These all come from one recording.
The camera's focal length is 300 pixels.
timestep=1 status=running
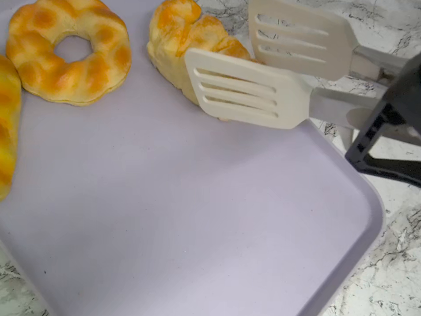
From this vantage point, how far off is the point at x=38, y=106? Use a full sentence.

From the look of it, the point at x=38, y=106 is 254 millimetres from the camera.

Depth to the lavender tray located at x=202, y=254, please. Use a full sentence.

The scene depth at the lavender tray located at x=202, y=254 is 234 millimetres.

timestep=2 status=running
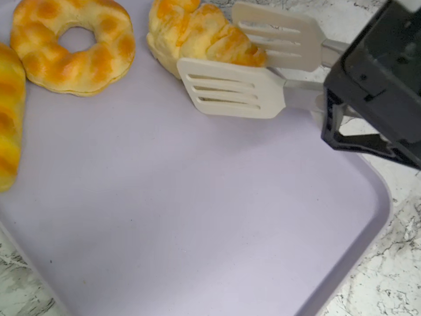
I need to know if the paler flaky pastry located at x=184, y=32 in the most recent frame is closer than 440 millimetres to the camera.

Yes.

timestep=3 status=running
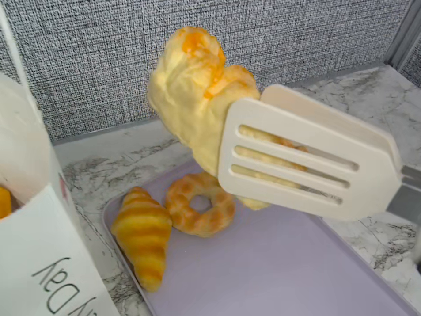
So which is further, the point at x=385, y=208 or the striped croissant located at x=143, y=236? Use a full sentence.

Comparing the striped croissant located at x=143, y=236 and the point at x=385, y=208, the more distant object is the striped croissant located at x=143, y=236.

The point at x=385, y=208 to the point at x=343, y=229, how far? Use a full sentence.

The distance of the point at x=385, y=208 from the point at x=343, y=229 is about 327 millimetres.

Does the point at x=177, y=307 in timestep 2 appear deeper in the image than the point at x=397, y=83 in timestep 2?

Yes.

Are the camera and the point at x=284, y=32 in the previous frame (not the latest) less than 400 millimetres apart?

Yes.

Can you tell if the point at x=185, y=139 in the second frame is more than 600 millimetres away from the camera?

No.

